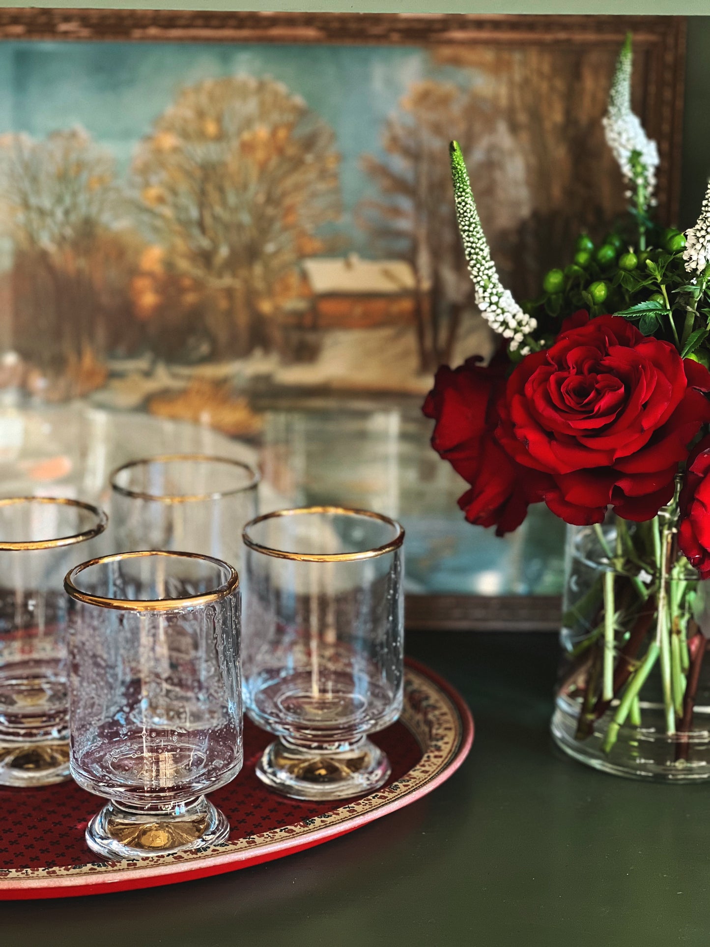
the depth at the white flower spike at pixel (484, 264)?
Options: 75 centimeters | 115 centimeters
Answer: 75 centimeters
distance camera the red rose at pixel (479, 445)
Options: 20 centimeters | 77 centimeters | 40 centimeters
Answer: 77 centimeters
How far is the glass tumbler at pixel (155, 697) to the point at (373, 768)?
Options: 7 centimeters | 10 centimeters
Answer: 10 centimeters
